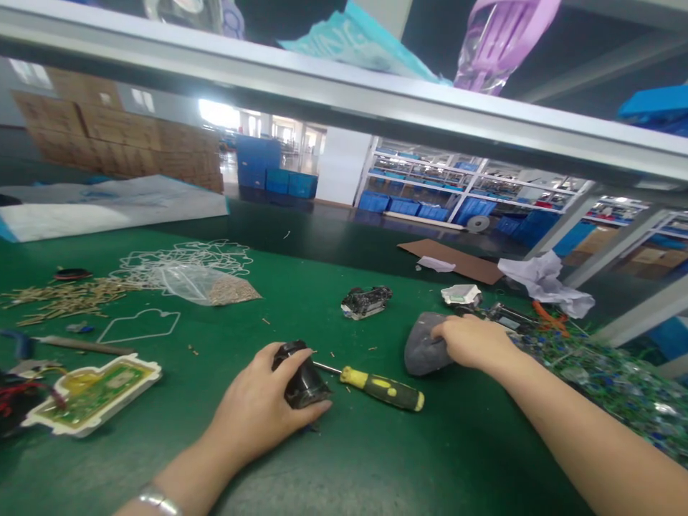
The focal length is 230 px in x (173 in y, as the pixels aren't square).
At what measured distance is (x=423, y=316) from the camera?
41.0cm

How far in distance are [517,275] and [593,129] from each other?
550 mm

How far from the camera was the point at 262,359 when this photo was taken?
266mm

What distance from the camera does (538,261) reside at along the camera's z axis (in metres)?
0.63

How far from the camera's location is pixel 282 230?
383.4cm

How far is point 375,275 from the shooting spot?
65.7 centimetres

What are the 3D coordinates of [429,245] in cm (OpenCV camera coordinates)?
(35.9, -6.8, 92.3)

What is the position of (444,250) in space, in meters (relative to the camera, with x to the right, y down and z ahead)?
(0.412, -0.038, 0.899)

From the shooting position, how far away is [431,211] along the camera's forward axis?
4.23 m

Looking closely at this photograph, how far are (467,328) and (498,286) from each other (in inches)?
23.28

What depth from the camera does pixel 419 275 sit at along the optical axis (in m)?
0.71

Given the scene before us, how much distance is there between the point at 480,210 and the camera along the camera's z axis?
412.9 cm

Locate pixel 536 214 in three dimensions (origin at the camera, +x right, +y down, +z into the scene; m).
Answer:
(3.459, -1.030, 3.856)

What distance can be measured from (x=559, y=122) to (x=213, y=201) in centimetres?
92.4

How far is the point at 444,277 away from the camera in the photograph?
0.71 metres

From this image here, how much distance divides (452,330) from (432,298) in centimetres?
30.8
